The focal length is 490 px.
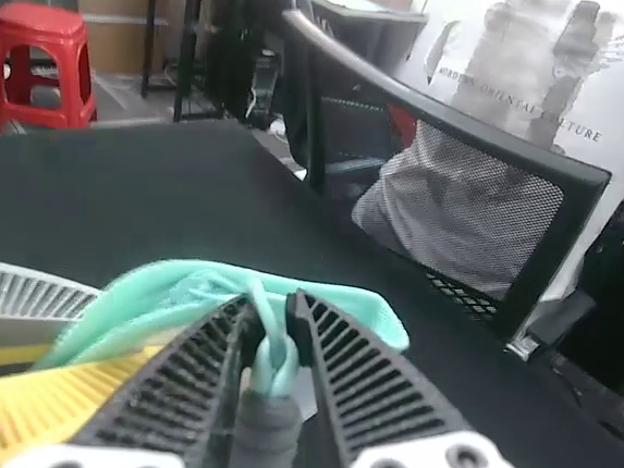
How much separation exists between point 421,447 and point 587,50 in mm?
756

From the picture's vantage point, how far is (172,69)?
2387 millimetres

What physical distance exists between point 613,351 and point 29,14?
2.10m

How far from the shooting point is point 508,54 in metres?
0.73

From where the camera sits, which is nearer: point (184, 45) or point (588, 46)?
point (588, 46)

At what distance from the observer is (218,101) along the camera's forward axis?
2.22 meters

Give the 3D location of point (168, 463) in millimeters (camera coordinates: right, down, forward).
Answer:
(-21, 33, 73)

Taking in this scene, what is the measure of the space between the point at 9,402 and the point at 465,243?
0.64m

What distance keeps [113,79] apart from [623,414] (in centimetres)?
228.8

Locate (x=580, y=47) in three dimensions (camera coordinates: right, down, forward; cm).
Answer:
(37.2, -25.9, 68.1)

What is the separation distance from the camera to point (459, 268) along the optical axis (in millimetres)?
713

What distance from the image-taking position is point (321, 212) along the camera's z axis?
1.979 ft

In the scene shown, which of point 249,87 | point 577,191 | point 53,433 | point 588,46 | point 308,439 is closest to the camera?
point 53,433

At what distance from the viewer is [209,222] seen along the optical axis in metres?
0.53

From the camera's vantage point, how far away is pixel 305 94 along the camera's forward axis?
0.74 m

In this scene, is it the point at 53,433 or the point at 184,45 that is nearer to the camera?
the point at 53,433

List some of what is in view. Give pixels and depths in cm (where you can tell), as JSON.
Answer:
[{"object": "mint zipper pull cord", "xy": [269, 348]}, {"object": "mesh chair", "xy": [464, 206]}, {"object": "red stool", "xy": [39, 61], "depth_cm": 186.3}]

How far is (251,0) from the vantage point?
1920mm
